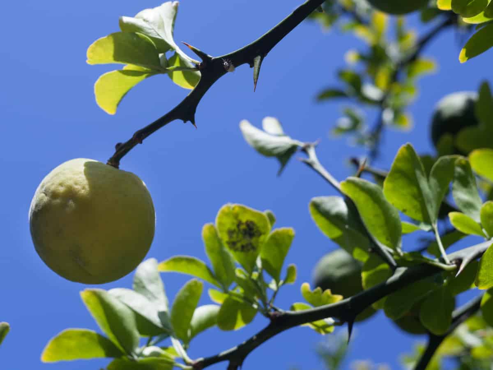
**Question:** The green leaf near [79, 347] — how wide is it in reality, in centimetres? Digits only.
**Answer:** 1.0

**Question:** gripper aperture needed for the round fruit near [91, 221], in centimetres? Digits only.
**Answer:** 4.0

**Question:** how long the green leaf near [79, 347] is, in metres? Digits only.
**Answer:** 0.025

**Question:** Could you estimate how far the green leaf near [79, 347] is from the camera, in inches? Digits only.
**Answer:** 10.9

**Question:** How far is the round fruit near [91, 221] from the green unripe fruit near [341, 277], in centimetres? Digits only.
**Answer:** 17.0

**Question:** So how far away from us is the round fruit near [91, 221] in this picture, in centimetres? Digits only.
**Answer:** 27.0

